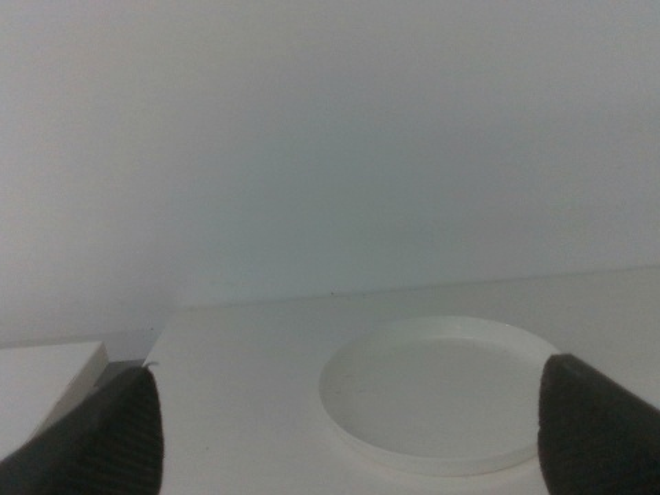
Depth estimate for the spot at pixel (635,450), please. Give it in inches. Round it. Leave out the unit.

3

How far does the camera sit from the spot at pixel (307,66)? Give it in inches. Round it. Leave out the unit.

23

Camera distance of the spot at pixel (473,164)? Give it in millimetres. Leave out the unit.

617

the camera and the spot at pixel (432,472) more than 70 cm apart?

Nope.

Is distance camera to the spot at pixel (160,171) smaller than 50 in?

Yep.

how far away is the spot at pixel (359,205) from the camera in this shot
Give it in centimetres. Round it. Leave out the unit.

63

